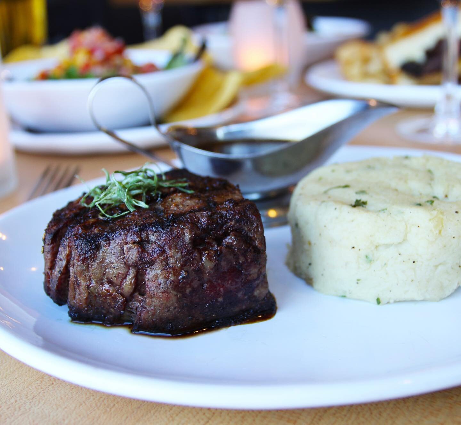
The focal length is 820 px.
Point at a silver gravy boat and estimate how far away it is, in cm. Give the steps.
Location: (265, 146)
Endpoints: (101, 130), (397, 109)
Apparent size = √((397 − 101)² + (130 − 109)²) = 297 px
Real size ≈ 16.3 cm
Depth = focal length × real size / apparent size = 820 × 16.3 / 297 = 45.0 cm
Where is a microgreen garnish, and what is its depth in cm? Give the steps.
Location: (130, 189)
Endpoints: (80, 200), (184, 178)
Apparent size = √((184 − 80)² + (200 − 178)²) = 106 px
Real size ≈ 4.9 cm
Depth = focal length × real size / apparent size = 820 × 4.9 / 106 = 37.9 cm
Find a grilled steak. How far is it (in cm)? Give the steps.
Location: (162, 260)
Endpoints: (45, 265), (265, 256)
Apparent size = √((265 − 45)² + (265 − 256)²) = 220 px
Real size ≈ 9.5 cm
Depth = focal length × real size / apparent size = 820 × 9.5 / 220 = 35.4 cm
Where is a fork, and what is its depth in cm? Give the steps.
Location: (53, 180)
Endpoints: (27, 197), (78, 166)
Apparent size = √((78 − 27)² + (197 − 166)²) = 60 px
Real size ≈ 3.7 cm
Depth = focal length × real size / apparent size = 820 × 3.7 / 60 = 50.6 cm
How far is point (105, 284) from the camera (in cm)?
35.3
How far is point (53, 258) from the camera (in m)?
0.37
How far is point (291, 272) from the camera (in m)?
0.40
